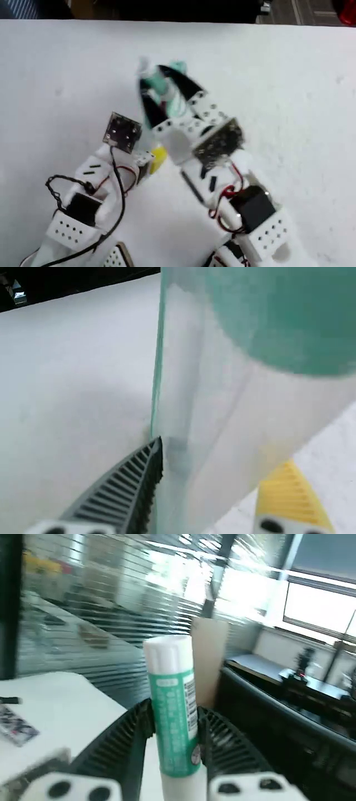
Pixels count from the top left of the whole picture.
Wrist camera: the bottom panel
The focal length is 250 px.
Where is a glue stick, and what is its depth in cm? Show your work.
Position in the image: (173, 717)
Endpoints: (152, 708), (195, 704)
Size in pixels = √((195 − 152)² + (708 − 704)²) = 43 px
Physical size ≈ 2.1 cm
Distance = focal length × physical size ÷ size in pixels = 250 × 2.1 ÷ 43 = 12.2 cm
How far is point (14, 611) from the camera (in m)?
0.605
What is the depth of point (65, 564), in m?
0.661
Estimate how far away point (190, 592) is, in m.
1.095
